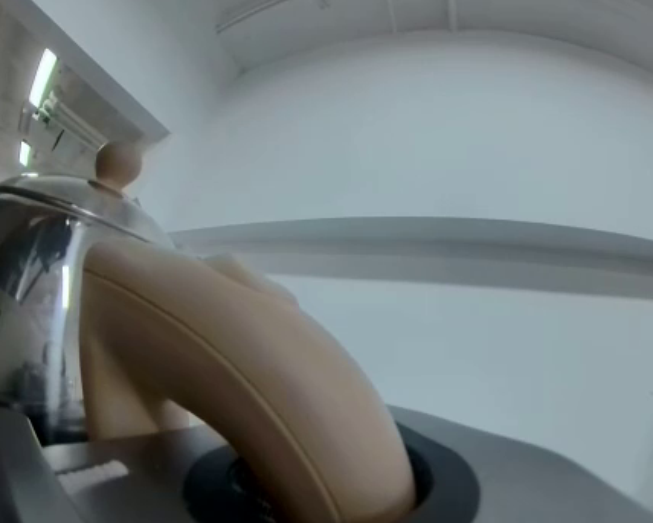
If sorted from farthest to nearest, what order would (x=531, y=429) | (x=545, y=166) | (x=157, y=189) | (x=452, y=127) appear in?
1. (x=157, y=189)
2. (x=452, y=127)
3. (x=545, y=166)
4. (x=531, y=429)

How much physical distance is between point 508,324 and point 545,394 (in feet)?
0.86

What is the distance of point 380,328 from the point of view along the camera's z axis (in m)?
0.72

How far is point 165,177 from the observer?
118.5 centimetres

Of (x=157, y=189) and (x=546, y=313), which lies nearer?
(x=546, y=313)

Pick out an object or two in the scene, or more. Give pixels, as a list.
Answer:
- lid knob (118, 170)
- handle (247, 380)

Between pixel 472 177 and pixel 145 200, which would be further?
pixel 145 200

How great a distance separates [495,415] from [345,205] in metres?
0.82

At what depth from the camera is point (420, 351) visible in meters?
0.65

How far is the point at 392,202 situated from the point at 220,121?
135.6 cm

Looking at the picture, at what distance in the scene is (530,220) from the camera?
50.9 cm

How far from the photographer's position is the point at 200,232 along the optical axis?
102.4cm

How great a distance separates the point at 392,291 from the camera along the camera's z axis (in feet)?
2.44

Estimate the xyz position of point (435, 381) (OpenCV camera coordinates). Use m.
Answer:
(0.335, 0.369, 0.601)

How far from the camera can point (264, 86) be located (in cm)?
134.6

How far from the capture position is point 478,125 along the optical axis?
0.67m

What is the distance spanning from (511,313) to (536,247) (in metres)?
0.25

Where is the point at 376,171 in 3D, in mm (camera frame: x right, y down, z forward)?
(161, -302, 735)
